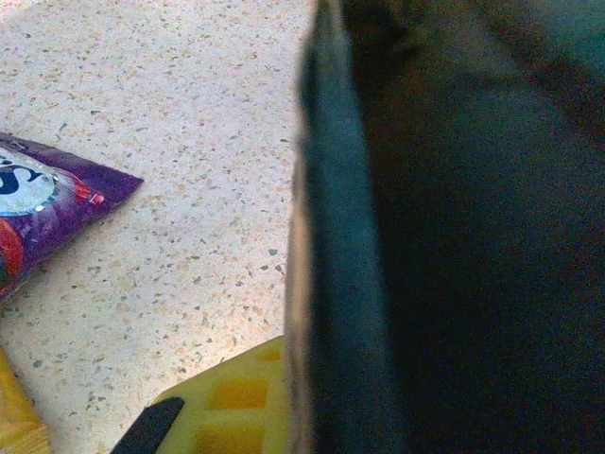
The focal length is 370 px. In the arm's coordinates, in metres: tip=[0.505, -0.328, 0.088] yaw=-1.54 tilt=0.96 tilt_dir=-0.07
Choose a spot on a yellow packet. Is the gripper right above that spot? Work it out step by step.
Yellow packet: at (24, 435)
Where the gripper would land: (285, 384)
Error right in the image ≈ -0.095 m
Error up in the image ≈ -0.019 m
Image right, in the arm's axes = (cos(yaw), sin(yaw)) = (cos(-1.54), sin(-1.54)) = (0.031, -1.000)
Image up, in the arm's axes = (-sin(yaw), cos(yaw)) = (1.000, 0.031)
Move = error right × image right + error up × image up = -0.095 × (0.031, -1.000) + (-0.019) × (1.000, 0.031) = (-0.022, 0.094) m
Goal = tip + move = (0.505, -0.328) + (-0.022, 0.094) = (0.483, -0.234) m
Distance to move = √((-0.022)² + 0.094²) = 0.097 m
Lined up (within 0.02 m)? 0.097 ≥ 0.02, so no
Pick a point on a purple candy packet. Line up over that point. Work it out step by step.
Purple candy packet: at (55, 191)
Where the gripper would land: (285, 384)
Error right in the image ≈ -0.105 m
Error up in the image ≈ 0.074 m
Image right, in the arm's axes = (cos(yaw), sin(yaw)) = (cos(-1.54), sin(-1.54)) = (0.031, -1.000)
Image up, in the arm's axes = (-sin(yaw), cos(yaw)) = (1.000, 0.031)
Move = error right × image right + error up × image up = -0.105 × (0.031, -1.000) + 0.074 × (1.000, 0.031) = (0.071, 0.107) m
Goal = tip + move = (0.505, -0.328) + (0.071, 0.107) = (0.576, -0.221) m
Distance to move = √(0.071² + 0.107²) = 0.128 m
Lined up before the move (within 0.02 m)? 0.128 ≥ 0.02, so no
